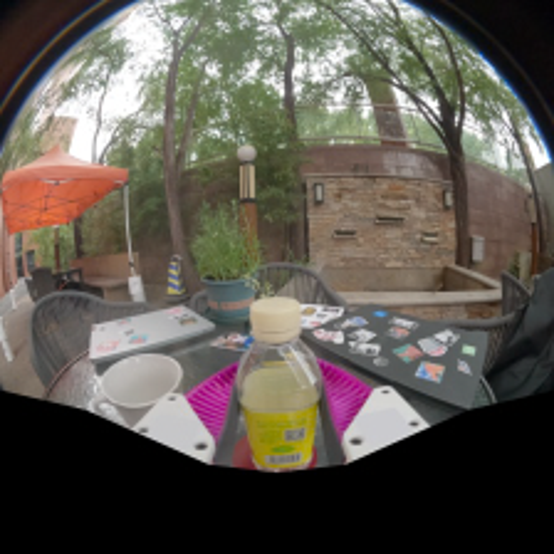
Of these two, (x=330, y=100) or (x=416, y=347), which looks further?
(x=330, y=100)

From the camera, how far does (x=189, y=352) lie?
1.265ft

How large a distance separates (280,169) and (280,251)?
1.19 m

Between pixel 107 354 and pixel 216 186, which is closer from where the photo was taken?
pixel 107 354

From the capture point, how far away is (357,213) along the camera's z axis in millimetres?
3039

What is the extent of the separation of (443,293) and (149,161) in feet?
15.14

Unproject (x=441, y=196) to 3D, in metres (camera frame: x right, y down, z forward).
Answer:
(2.710, -1.316, 2.614)

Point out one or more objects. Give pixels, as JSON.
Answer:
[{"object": "tabletop", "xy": [347, 379]}, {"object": "bottle", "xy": [280, 396]}]

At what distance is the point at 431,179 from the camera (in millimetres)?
2602

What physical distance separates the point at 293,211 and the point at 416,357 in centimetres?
284.8

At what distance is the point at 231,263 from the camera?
1.725 ft

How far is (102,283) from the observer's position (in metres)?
2.63

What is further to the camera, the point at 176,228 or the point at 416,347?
the point at 176,228

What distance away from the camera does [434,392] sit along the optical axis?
0.19m

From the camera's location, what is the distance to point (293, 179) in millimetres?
2774

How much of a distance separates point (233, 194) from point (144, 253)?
6.623 feet

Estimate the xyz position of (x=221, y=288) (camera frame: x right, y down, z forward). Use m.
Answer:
(-0.139, 0.030, 0.513)

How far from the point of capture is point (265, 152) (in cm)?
268.2
